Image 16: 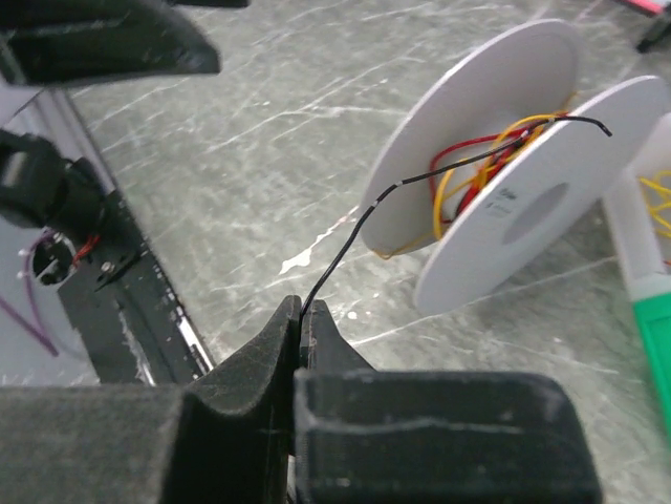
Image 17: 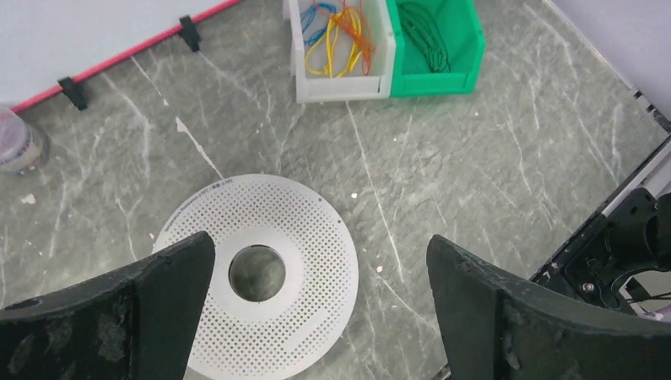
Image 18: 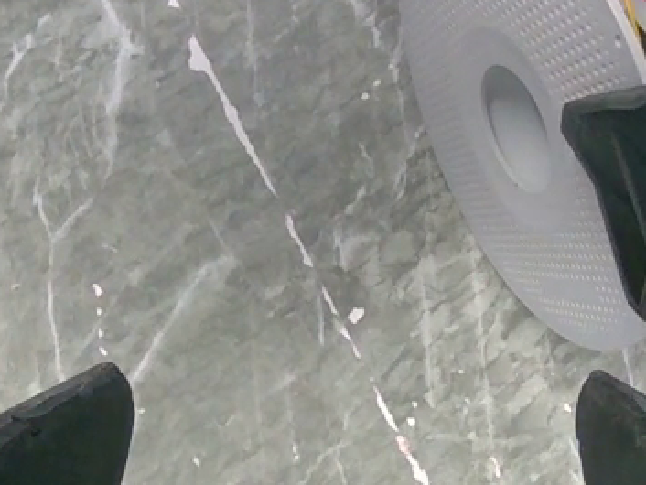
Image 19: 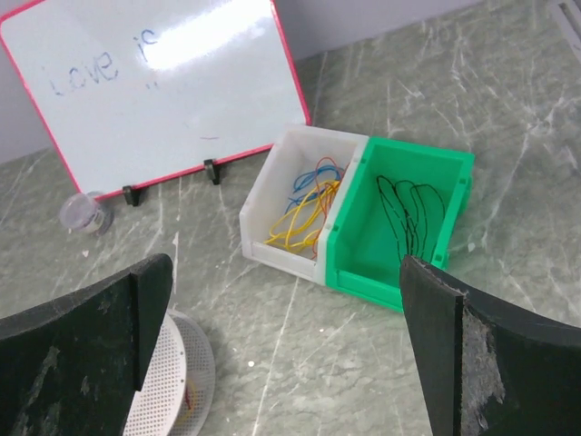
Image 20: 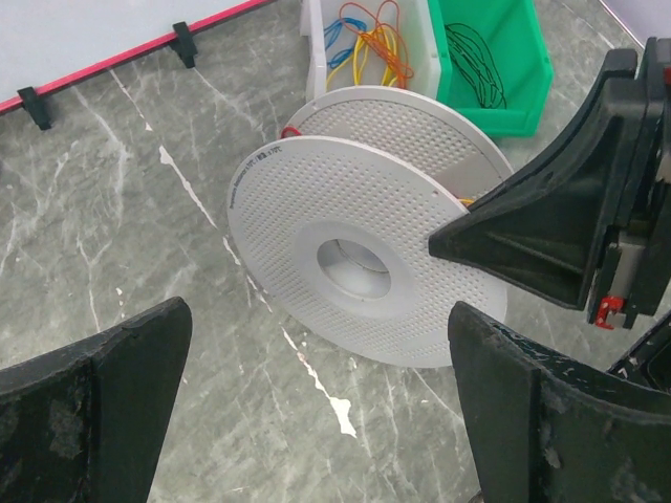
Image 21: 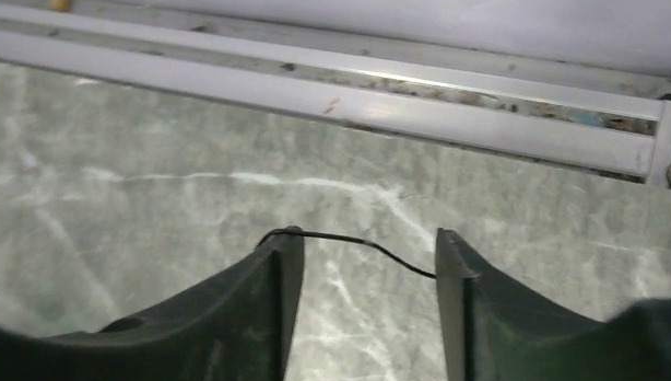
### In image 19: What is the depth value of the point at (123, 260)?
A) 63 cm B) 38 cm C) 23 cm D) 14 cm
A) 63 cm

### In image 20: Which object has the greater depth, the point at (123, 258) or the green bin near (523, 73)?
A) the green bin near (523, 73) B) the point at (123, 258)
A) the green bin near (523, 73)

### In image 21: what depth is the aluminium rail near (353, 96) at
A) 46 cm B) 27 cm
B) 27 cm

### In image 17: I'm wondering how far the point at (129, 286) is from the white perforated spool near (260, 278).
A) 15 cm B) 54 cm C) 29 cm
C) 29 cm

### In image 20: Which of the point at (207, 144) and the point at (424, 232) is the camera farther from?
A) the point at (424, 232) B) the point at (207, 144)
B) the point at (207, 144)

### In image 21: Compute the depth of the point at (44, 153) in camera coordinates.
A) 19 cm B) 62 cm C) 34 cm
C) 34 cm

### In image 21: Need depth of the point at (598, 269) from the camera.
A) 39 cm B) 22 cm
B) 22 cm

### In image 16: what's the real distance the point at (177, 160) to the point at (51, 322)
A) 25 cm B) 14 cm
A) 25 cm

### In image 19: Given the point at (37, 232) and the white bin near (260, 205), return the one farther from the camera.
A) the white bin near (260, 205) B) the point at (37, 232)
B) the point at (37, 232)

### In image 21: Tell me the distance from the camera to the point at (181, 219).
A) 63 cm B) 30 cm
B) 30 cm

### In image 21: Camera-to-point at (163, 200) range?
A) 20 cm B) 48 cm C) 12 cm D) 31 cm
D) 31 cm

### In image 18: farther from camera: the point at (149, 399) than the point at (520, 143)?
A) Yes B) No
A) Yes

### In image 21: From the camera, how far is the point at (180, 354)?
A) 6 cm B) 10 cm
A) 6 cm

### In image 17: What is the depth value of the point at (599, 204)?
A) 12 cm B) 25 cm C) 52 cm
C) 52 cm

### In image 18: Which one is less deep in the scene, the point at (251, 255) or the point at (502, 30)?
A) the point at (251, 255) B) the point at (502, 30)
B) the point at (502, 30)

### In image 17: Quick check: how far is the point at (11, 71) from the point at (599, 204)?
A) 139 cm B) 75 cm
B) 75 cm

